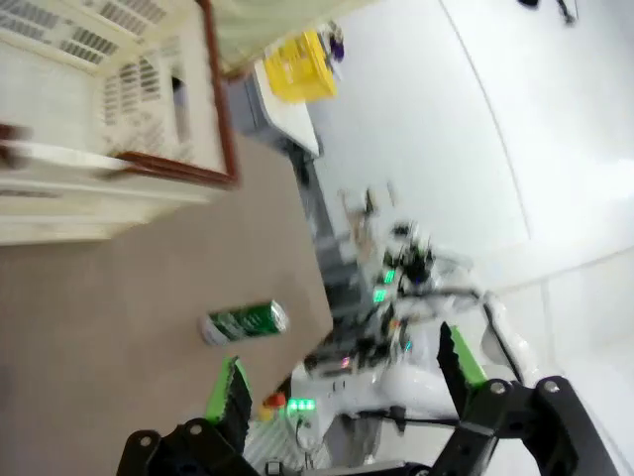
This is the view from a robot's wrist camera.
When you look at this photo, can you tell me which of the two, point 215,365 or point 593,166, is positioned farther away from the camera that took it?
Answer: Point 593,166.
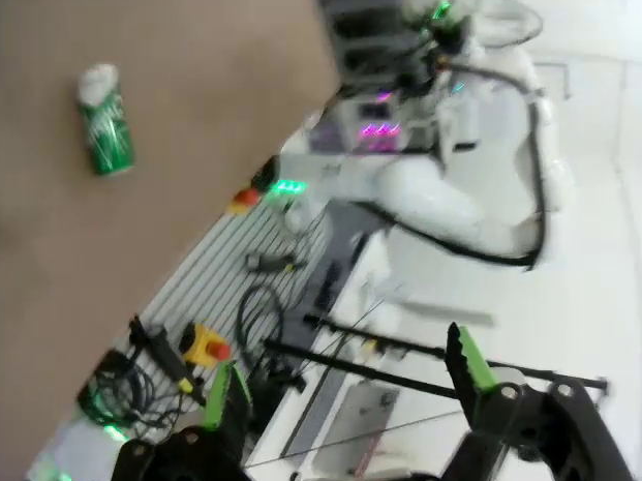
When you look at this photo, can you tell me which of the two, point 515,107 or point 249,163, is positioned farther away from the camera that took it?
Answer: Point 515,107.
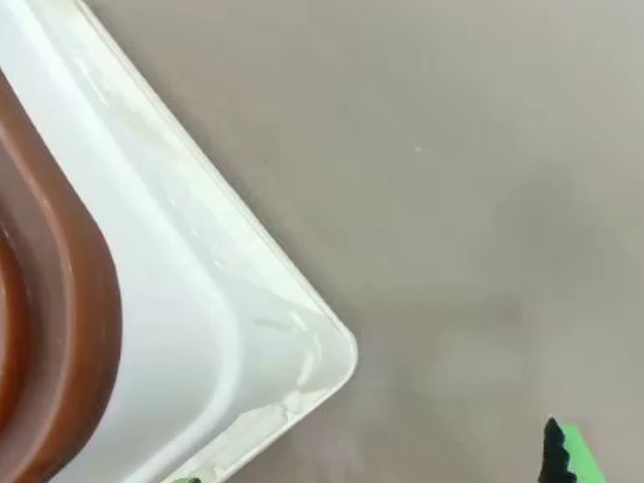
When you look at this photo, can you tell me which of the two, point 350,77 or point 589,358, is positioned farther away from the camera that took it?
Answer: Point 350,77.
